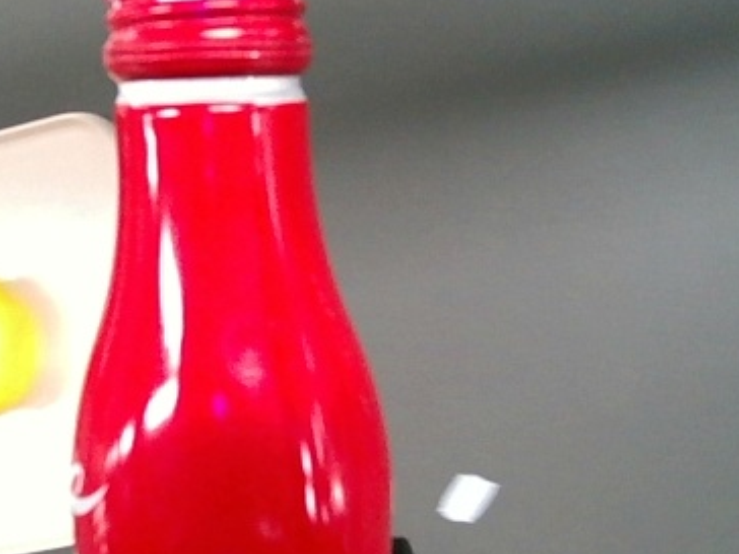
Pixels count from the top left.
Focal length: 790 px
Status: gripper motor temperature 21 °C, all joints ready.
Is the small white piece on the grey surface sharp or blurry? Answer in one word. Blurry
Tell me the distance from the camera to the surface at [494, 335]. I need it in centimetres. approximately 48.0 centimetres
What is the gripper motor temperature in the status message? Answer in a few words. 21 °C
Going by depth from the camera, is the surface at [691, 189] the nearer one relative to the surface at [216, 76]? no
The surface at [248, 80] from the bottle at [228, 429], distance (centimetres)? approximately 4.3 centimetres
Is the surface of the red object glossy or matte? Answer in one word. Glossy
Which object, the surface at [461, 451] or the bottle at [228, 429], has more distance to the camera? the surface at [461, 451]
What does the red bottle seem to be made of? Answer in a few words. Shiny painted metal, probably aluminium
